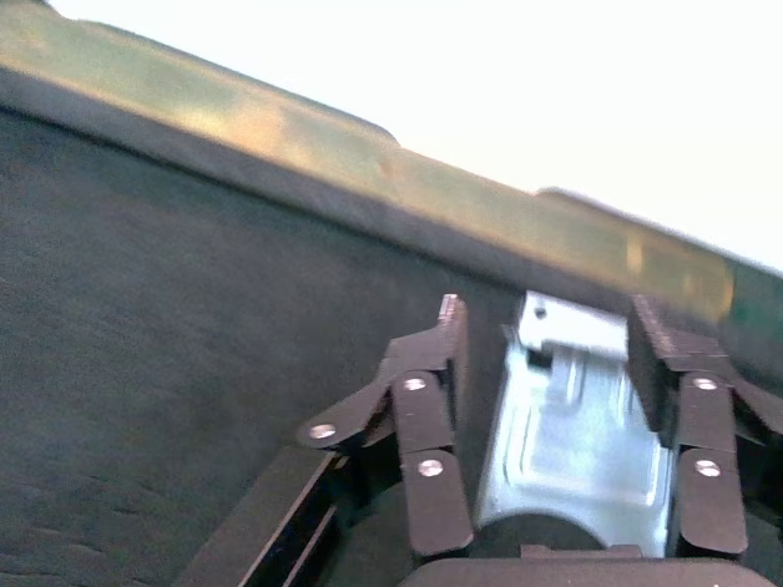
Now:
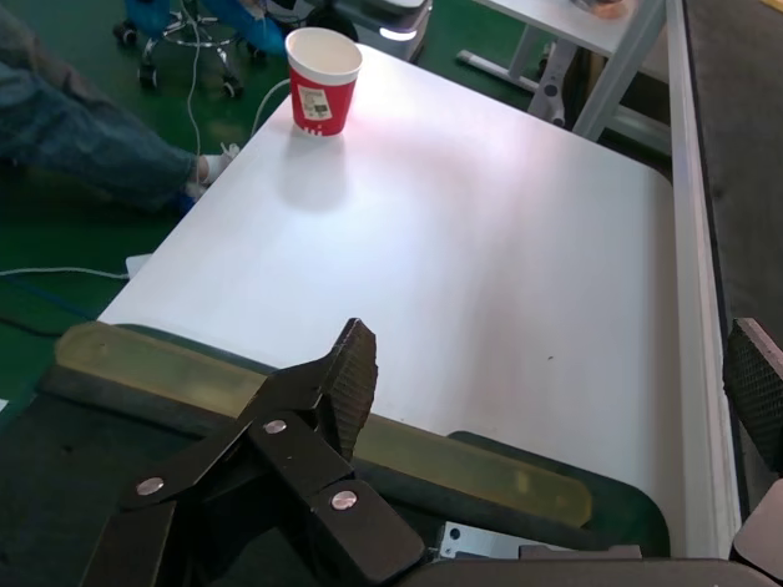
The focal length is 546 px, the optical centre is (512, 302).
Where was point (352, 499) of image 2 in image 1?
on the gripper
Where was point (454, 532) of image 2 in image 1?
[539, 312]
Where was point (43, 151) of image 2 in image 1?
out of view
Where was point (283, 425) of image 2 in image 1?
on the gripper
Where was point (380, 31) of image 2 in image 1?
out of view
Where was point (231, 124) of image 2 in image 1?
out of view
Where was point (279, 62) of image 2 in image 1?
out of view
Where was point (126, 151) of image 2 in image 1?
out of view
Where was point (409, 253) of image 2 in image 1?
out of view
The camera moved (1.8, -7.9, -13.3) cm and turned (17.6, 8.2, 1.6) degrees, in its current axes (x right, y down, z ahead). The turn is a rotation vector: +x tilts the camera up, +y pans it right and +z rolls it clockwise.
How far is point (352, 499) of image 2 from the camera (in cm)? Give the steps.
Match in image 1: it moves with the camera, so can't triangulate
Estimated depth ≈ 8.1 cm
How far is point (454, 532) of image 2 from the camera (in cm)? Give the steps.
Match in image 1: (539, 312)
Lens distortion: small
Corrected for the turn = (539, 312) rotated by (-17.6, -8.2, -1.6) degrees = (462, 487)
Shift in y = 487 - 532 = -45 px
Pixels from centre = 487 - 302 = 185 px
Depth = (focal length × move down - pixels from centre × move ahead) / shift = (546 × (-7.9) - 185 × (-13.3)) / (-45) = (-4313.4 - (-2460.5)) / (-45) = -1852.9 / (-45) = 41.2 cm
